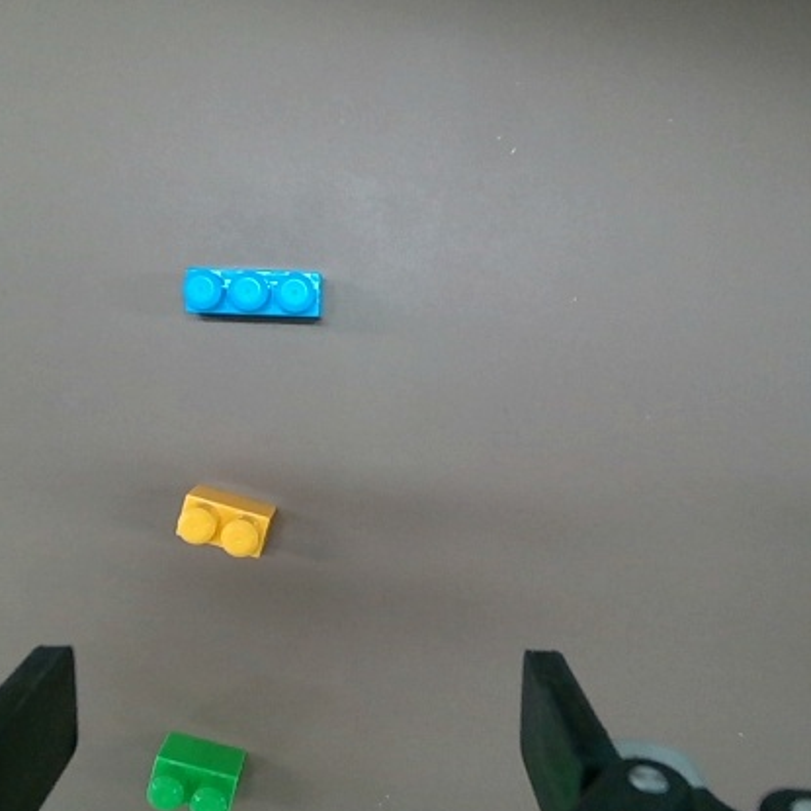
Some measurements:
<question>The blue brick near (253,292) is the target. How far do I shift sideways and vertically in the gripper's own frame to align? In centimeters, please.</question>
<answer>5.7 centimeters to the left and 9.1 centimeters up.</answer>
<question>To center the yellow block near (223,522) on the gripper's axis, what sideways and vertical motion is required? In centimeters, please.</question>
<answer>7.9 centimeters to the left and 7.1 centimeters down.</answer>
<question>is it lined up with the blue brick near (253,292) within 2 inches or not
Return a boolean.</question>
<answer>False</answer>
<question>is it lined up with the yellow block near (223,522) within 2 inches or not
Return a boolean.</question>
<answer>False</answer>
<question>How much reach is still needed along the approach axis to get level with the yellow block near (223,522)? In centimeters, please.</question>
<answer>36.4 centimeters.</answer>
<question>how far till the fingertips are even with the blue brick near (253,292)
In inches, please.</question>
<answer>14.4 inches.</answer>
